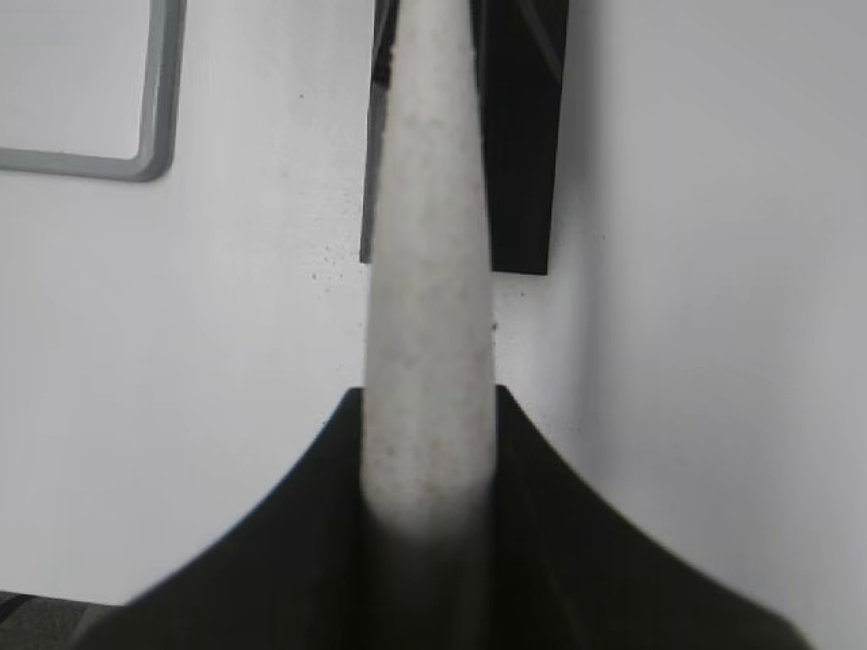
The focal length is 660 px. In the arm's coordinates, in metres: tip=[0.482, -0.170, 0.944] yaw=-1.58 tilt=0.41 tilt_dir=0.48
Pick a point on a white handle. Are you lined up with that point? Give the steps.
White handle: pixel (427, 327)
Where the gripper would land: (429, 439)
Gap right in the image ≈ 0.007 m
Gap up in the image ≈ 0.025 m
Image right, in the arm's axes = (cos(yaw), sin(yaw)) = (cos(-1.58), sin(-1.58)) = (-0.009, -1.000)
Image up, in the arm's axes = (-sin(yaw), cos(yaw)) = (1.000, -0.009)
Move = gap right * image right + gap up * image up = 0.007 * (-0.009, -1.000) + 0.025 * (1.000, -0.009) = (0.025, -0.007) m
New position = tip + move = (0.482, -0.170) + (0.025, -0.007) = (0.507, -0.177) m
Distance to move = sqrt(0.025^2 + (-0.007)^2) = 0.026 m
Lined up (within 0.02 m)? 0.026 >= 0.02, so no
